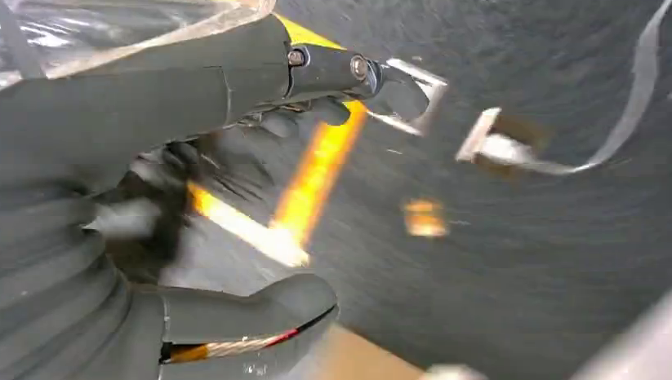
<question>If I'm looking through this camera, how far away is the surface at (617,56)?</question>
<answer>About 31.9 centimetres.</answer>
<question>The surface at (473,73): less than 60 centimetres from camera?</question>
<answer>Yep.</answer>
<question>From this vantage point, how far off is the surface at (624,91)?</question>
<answer>About 32.6 centimetres.</answer>
<question>What's the camera depth reading for the surface at (652,153)?</question>
<answer>About 33.7 centimetres.</answer>
